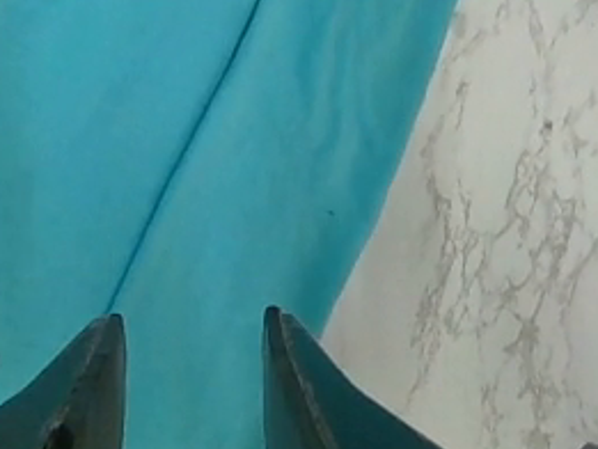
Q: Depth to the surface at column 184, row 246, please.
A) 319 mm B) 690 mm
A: A)
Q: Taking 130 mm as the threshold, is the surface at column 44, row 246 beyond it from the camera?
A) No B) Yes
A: B)
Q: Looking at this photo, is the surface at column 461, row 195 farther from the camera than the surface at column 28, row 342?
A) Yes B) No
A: A)
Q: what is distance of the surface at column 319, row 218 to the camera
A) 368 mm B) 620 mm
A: A)
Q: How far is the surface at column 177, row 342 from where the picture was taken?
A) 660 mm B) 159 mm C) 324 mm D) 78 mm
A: C)
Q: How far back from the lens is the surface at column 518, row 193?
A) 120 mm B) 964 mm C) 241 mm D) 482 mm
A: D)
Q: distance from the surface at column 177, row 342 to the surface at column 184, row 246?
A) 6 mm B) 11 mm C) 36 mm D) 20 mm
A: C)
